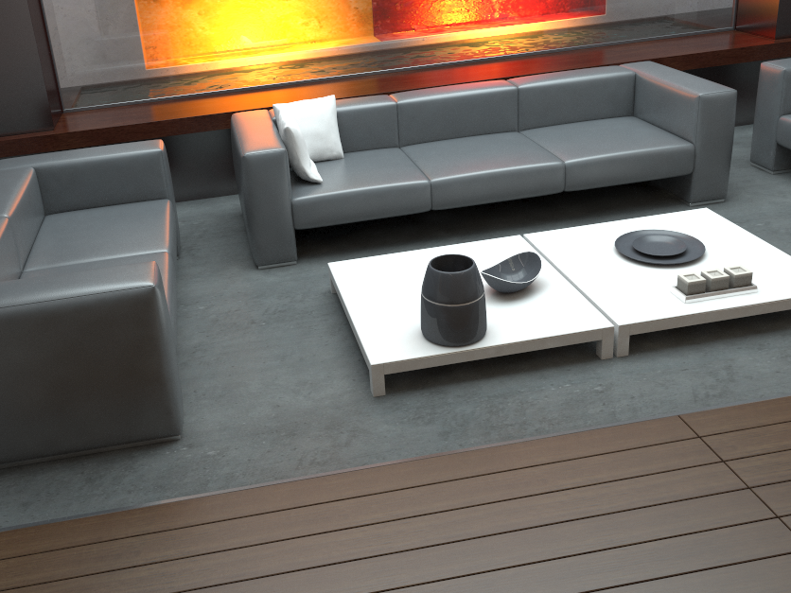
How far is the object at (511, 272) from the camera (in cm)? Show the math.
Endpoints: (488, 284), (539, 257)
Actual span: about 26.0 cm
Span in pixels = sqrt((539 - 488)^2 + (284 - 257)^2) = 58 px
Focal length: about 840 px
Depth = focal length * actual span / span in pixels = 840 * 26.0 / 58 = 376.6 cm
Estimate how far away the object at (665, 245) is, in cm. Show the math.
Endpoints: (616, 248), (705, 248)
Actual span: about 42.0 cm
Span in pixels = 705 - 616 = 89 px
Depth = focal length * actual span / span in pixels = 840 * 42.0 / 89 = 396.4 cm
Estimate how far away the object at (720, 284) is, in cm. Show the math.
Endpoints: (674, 289), (752, 277)
Actual span: about 33.1 cm
Span in pixels = sqrt((752 - 674)^2 + (289 - 277)^2) = 79 px
Depth = focal length * actual span / span in pixels = 840 * 33.1 / 79 = 351.9 cm
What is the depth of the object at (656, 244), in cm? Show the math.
Endpoints: (632, 243), (686, 247)
Actual span: about 25.6 cm
Span in pixels = sqrt((686 - 632)^2 + (247 - 243)^2) = 54 px
Depth = focal length * actual span / span in pixels = 840 * 25.6 / 54 = 398.2 cm
